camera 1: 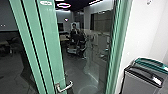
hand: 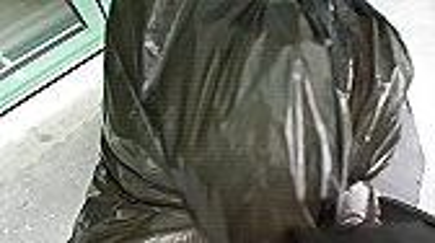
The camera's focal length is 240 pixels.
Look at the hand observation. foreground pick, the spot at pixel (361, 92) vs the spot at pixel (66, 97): the spot at pixel (361, 92)
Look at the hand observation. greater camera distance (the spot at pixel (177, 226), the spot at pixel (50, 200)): the spot at pixel (50, 200)
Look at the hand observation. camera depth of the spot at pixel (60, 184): 642 millimetres
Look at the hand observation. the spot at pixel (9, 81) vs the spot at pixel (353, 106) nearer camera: the spot at pixel (353, 106)
